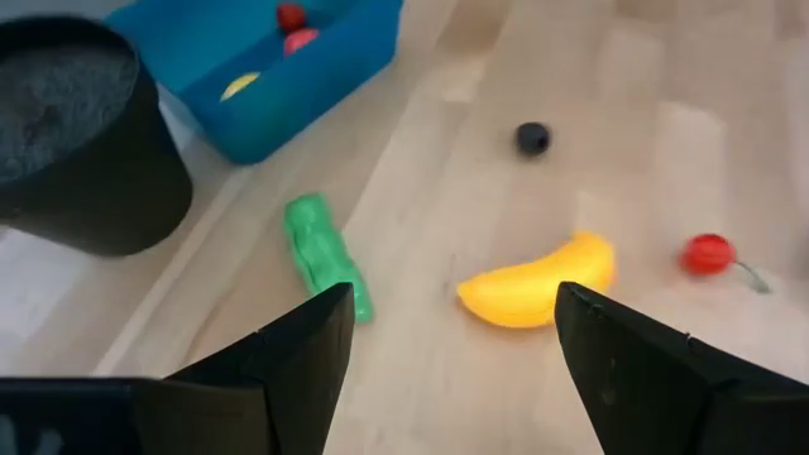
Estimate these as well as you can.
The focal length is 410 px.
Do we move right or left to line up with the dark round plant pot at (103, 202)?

Left, judging by the image.

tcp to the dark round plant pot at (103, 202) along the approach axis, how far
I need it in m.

Approximately 0.102 meters.

